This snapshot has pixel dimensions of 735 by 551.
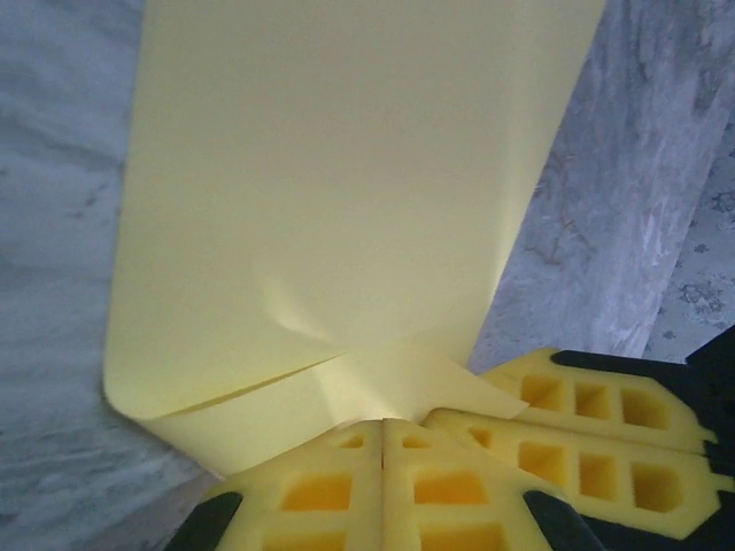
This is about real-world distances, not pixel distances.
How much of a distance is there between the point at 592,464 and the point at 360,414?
5.5 cm

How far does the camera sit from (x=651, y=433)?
4.11 inches

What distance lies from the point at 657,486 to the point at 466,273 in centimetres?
6.5

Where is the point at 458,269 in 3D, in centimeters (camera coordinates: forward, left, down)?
(11.7, -2.2, -0.2)

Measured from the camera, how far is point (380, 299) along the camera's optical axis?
0.10 metres

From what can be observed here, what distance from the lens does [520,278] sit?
0.496 feet

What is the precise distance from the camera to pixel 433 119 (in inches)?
3.54

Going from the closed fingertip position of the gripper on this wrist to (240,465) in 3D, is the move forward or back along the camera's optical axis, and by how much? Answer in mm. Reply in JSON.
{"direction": "back", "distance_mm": 19}

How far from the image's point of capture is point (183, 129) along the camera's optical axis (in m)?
0.05

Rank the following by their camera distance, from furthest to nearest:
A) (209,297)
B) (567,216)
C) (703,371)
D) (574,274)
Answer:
(574,274)
(567,216)
(703,371)
(209,297)

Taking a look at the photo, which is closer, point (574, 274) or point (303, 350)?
point (303, 350)

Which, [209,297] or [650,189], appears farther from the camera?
[650,189]

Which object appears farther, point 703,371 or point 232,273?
point 703,371

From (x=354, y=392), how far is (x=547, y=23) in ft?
0.33

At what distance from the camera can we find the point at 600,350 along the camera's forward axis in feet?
1.00

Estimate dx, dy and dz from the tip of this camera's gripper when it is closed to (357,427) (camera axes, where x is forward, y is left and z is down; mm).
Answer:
(-8, 4, -6)

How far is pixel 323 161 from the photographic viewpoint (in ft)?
0.23

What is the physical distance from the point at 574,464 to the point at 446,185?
2.72 inches

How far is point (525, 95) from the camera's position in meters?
0.12

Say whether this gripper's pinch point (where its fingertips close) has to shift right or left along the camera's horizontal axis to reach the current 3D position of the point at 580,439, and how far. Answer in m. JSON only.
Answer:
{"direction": "right", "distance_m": 0.047}

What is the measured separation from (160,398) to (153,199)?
0.03 metres

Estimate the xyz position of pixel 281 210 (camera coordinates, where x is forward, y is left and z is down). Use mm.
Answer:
(69, 14, -10)

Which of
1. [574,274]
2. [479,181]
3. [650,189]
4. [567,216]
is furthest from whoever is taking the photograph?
[650,189]

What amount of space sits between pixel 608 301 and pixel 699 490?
0.20 meters

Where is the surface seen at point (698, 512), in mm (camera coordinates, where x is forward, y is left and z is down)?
(91, -66, 48)

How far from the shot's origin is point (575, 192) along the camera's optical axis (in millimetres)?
167

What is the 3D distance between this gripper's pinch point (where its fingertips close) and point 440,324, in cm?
3.7
